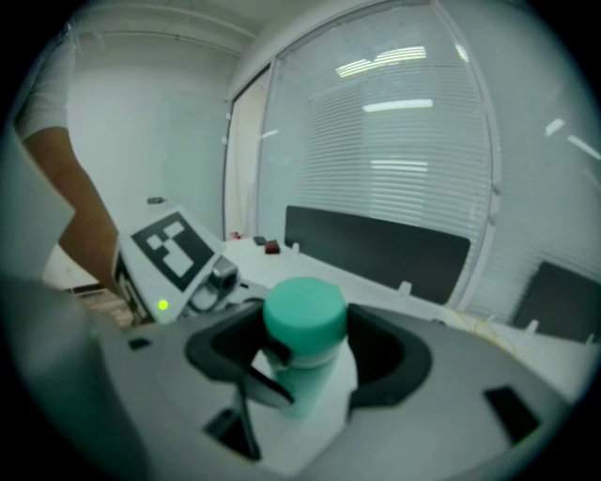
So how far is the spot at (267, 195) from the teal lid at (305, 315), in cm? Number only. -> 95.5
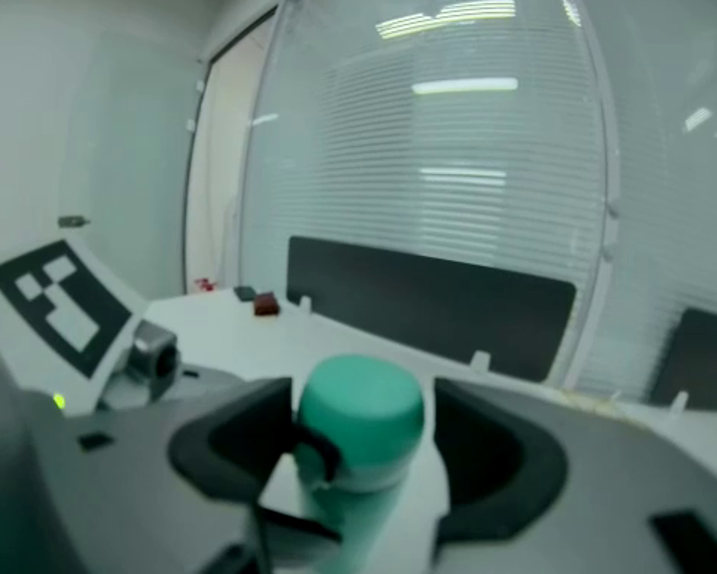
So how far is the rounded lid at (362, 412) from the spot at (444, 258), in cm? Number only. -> 50.4
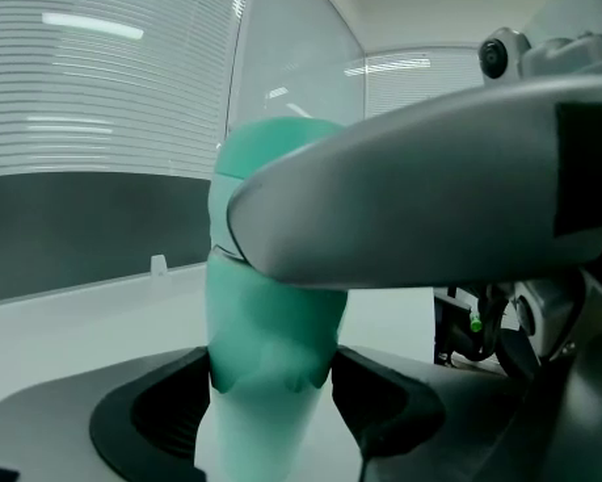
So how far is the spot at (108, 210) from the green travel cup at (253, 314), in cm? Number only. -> 46.1
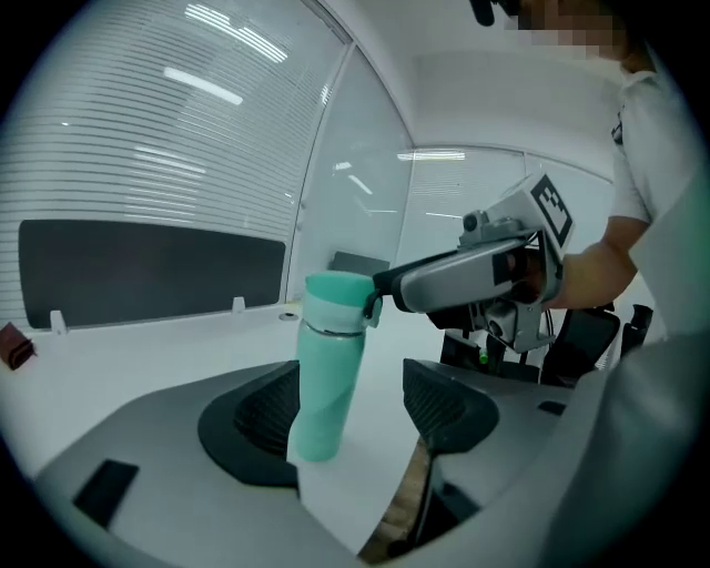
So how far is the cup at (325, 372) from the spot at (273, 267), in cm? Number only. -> 53.2
